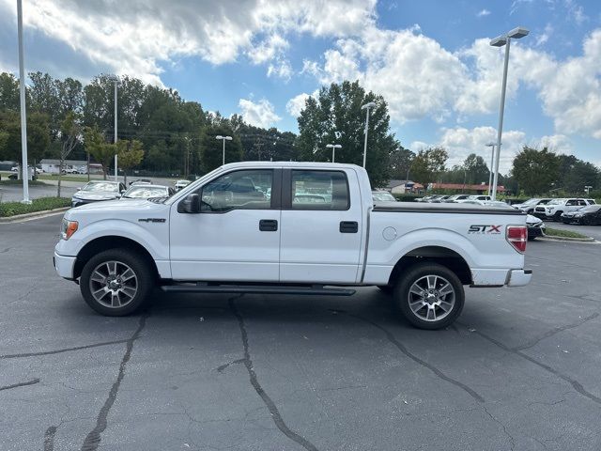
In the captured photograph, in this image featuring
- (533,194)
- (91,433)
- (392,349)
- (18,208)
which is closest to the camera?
(91,433)

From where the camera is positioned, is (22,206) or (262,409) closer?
(262,409)

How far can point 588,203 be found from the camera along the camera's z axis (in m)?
29.4

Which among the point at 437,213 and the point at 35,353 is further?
the point at 437,213

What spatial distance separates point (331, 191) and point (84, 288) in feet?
10.9

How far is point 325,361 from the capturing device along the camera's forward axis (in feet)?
14.1

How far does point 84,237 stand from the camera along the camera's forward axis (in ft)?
16.9

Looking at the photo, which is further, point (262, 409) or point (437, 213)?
point (437, 213)

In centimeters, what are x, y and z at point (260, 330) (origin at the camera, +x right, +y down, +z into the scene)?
(-48, 126, 505)

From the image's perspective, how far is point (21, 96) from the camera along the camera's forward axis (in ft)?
60.7

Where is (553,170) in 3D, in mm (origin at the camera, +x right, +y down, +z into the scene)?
(23688, -5142, 39219)

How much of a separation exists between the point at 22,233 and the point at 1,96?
76.6m

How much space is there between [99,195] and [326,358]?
15.1m

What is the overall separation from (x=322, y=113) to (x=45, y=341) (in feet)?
181

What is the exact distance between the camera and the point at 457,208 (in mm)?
5336

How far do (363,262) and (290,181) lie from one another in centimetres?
134

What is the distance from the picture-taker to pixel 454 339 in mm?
5055

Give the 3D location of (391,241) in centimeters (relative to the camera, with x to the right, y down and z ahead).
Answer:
(111, 19, 511)

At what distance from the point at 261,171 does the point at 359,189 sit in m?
1.24

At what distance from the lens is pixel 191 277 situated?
5.18 meters

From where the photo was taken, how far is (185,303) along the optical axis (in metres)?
6.07

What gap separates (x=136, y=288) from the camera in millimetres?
5230

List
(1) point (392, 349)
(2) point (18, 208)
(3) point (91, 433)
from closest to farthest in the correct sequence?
(3) point (91, 433)
(1) point (392, 349)
(2) point (18, 208)
